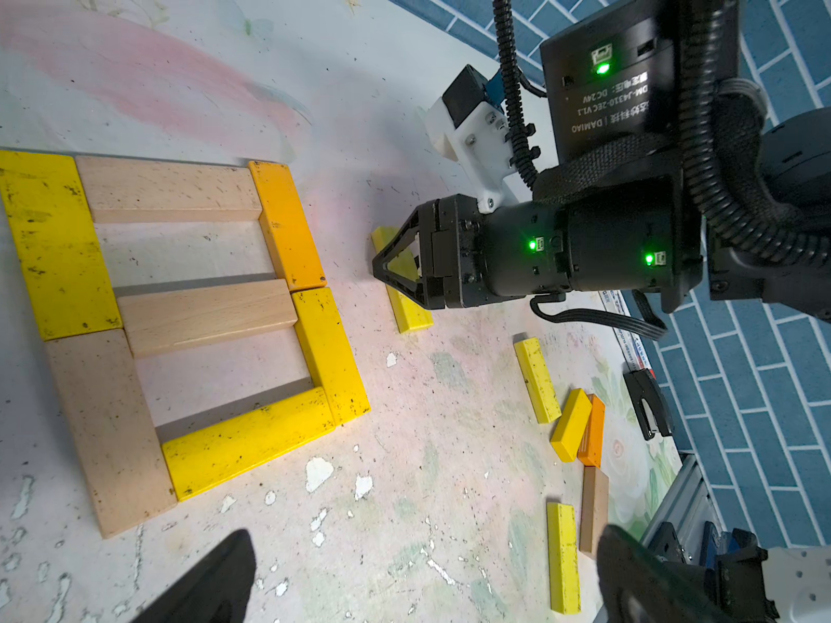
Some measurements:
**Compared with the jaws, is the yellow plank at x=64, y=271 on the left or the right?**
left

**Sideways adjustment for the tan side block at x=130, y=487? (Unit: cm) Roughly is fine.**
left: 14

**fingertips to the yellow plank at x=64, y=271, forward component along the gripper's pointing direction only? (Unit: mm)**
103

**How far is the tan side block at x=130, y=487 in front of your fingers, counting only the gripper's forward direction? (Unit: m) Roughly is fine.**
0.05

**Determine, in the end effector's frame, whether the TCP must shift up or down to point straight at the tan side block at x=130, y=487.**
down

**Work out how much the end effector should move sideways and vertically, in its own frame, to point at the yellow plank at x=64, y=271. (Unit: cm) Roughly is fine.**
left: 18 / up: 4

